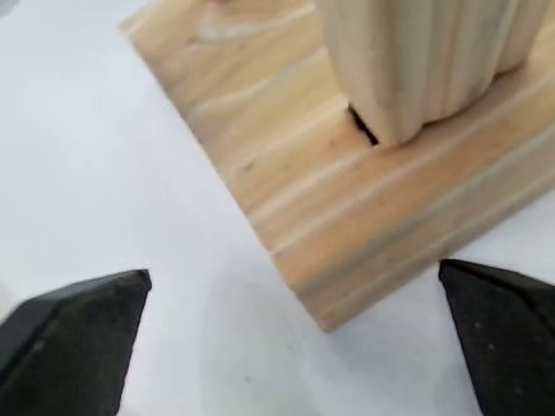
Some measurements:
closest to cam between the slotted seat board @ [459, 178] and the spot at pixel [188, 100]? The nearer one is the slotted seat board @ [459, 178].
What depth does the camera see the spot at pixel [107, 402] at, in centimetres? Its depth is about 7.3 centimetres.
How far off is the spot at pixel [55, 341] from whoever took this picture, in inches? That's 2.4 inches.
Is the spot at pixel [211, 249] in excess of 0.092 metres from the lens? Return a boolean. True
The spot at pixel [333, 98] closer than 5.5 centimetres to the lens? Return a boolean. False
